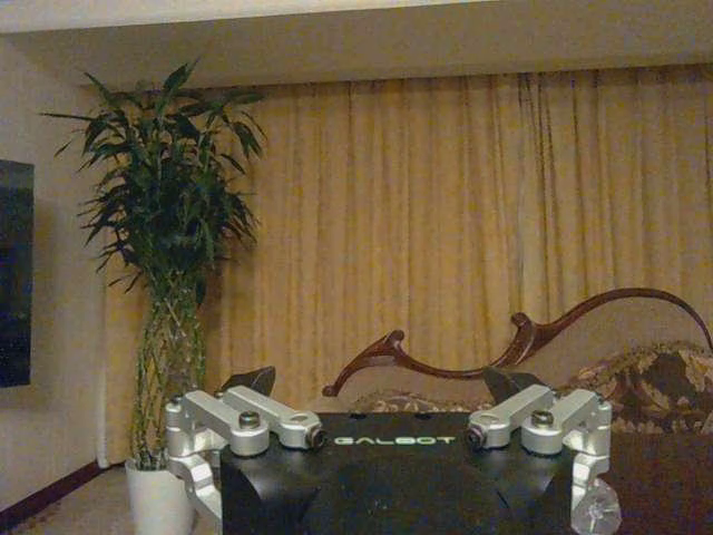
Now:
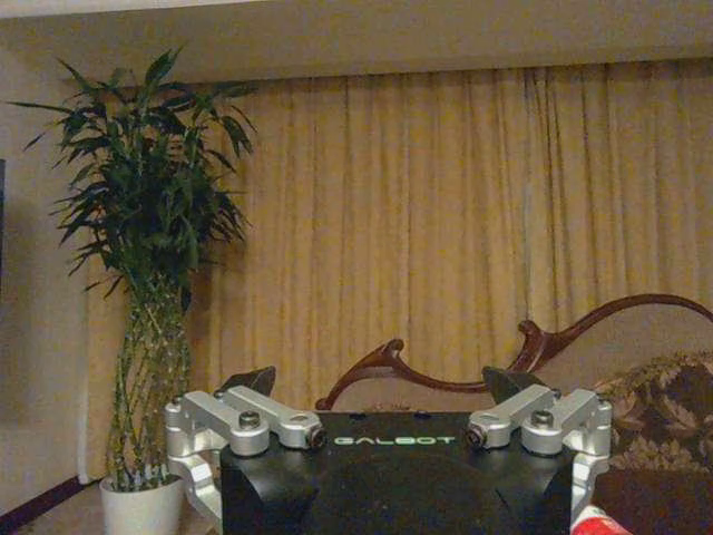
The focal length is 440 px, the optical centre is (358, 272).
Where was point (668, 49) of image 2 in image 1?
[654, 57]
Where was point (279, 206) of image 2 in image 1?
[286, 206]
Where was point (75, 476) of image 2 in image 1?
[94, 460]
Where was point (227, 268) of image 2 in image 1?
[238, 264]
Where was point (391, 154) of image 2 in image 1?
[392, 156]
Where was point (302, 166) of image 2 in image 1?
[308, 168]
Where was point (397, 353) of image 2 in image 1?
[398, 344]
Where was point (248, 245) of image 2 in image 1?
[258, 243]
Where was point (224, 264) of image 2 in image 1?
[235, 261]
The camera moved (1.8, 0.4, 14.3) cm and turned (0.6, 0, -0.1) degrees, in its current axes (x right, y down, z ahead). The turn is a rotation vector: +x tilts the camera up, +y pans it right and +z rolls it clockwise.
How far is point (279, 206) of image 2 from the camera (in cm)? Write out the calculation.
Match in image 1: (286, 206)
Lens distortion: small
Corrected for the turn = (286, 206) rotated by (-0.6, 0, 0.1) degrees = (286, 211)
Disparity in x = 286 - 279 = 7 px, too small to triangulate
Depth by eye ~ 249.4 cm
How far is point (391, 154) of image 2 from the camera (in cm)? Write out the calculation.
Match in image 1: (392, 156)
Lens distortion: small
Corrected for the turn = (392, 156) rotated by (-0.6, 0, 0.1) degrees = (392, 161)
Disparity in y = 161 - 154 = 7 px, too small to triangulate
Depth by eye ~ 245.6 cm
